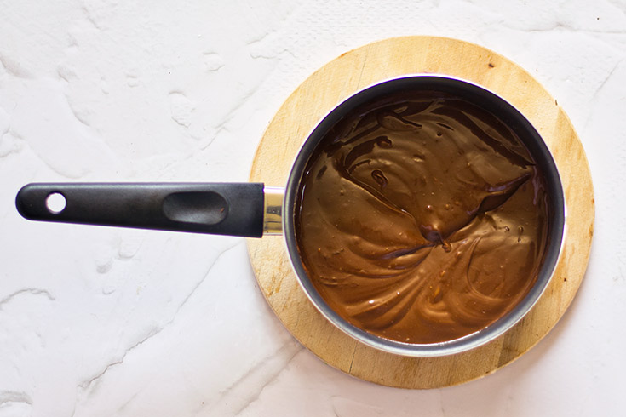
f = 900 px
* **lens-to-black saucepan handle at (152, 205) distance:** 52.1 centimetres
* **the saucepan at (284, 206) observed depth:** 53.5 centimetres
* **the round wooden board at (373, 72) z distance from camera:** 58.1 centimetres
